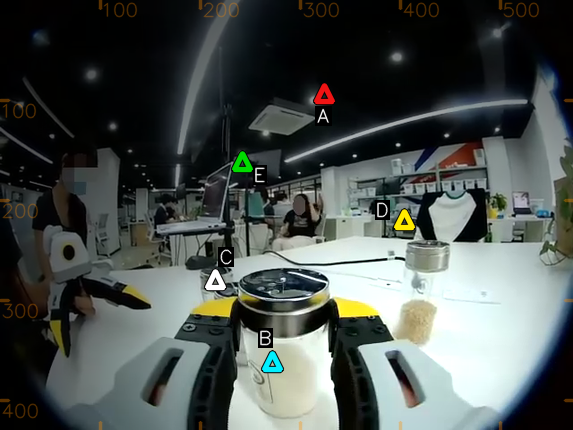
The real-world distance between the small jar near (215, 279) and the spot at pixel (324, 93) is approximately 331 centimeters.
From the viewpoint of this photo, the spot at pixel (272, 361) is 8 centimeters away.
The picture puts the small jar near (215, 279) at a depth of 21 centimeters.
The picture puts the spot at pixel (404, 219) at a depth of 379 centimeters.
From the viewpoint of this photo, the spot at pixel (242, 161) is 199 centimeters away.
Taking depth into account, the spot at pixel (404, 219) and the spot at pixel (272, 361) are 464 centimeters apart.
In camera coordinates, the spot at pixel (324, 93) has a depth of 264 centimeters.
